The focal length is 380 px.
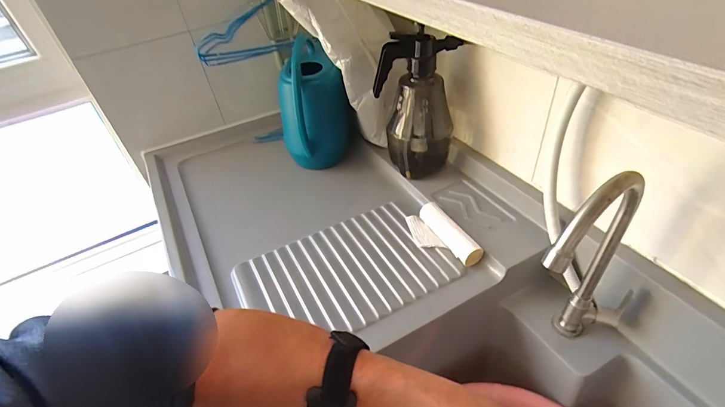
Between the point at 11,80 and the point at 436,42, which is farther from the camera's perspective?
the point at 11,80

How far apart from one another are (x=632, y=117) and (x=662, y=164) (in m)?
0.067

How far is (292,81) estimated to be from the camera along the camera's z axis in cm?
72.3

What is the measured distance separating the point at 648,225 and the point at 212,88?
0.979 metres

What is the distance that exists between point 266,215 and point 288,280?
0.229 meters

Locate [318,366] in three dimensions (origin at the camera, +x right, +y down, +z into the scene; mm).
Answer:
(-32, 119, 276)

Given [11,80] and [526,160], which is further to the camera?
[11,80]

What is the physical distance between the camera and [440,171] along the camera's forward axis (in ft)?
2.543

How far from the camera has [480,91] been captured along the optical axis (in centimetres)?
68.2

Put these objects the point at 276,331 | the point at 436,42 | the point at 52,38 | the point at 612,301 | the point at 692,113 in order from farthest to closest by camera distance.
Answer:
the point at 52,38 → the point at 436,42 → the point at 612,301 → the point at 276,331 → the point at 692,113

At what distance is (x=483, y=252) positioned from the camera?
1.996 feet

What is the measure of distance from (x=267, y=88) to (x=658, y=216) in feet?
2.948

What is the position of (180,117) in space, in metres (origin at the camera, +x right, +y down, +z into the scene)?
(-0.552, -0.260, 1.149)

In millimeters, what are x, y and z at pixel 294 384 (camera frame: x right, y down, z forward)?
(-49, 130, 271)

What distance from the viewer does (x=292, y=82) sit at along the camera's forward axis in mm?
724

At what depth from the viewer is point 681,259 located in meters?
0.484

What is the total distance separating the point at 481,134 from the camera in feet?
2.431

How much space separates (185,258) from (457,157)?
56.4cm

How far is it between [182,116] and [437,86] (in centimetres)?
83.5

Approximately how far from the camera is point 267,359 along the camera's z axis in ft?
0.897

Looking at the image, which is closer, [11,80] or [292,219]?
[292,219]

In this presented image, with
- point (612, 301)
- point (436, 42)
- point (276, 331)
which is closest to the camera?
point (276, 331)

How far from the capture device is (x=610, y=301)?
537 mm
